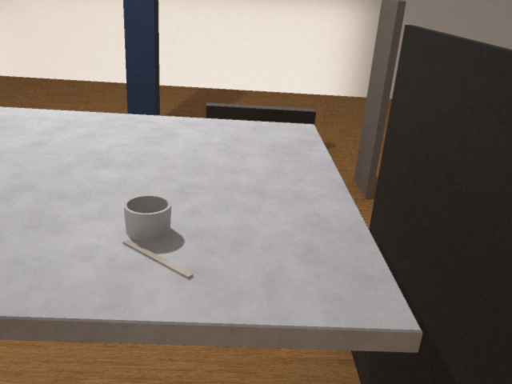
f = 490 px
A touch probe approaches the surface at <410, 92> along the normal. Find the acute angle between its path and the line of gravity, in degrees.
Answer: 90°
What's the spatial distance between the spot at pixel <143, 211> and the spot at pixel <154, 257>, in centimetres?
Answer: 10.4 cm
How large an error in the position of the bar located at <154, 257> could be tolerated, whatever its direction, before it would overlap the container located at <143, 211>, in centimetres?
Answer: 0.9 cm
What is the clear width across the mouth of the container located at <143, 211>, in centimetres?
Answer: 5.5 cm
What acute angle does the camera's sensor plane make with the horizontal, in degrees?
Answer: 67°
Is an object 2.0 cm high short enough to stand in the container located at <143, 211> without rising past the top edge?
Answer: yes
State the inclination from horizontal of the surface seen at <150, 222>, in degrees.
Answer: 88°
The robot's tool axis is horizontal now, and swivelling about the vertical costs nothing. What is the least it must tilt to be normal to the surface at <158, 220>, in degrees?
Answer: 2°
